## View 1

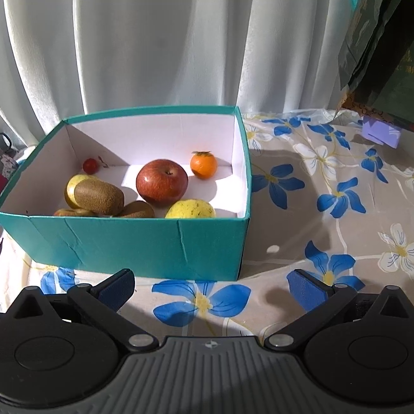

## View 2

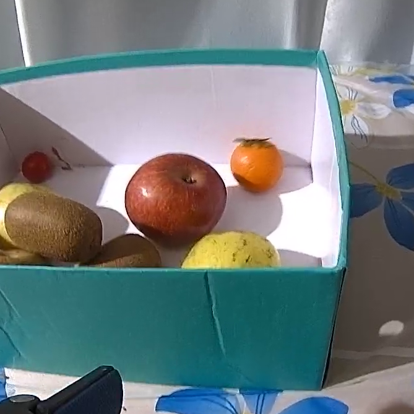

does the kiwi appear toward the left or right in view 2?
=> left
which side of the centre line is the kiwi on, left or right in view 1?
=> left
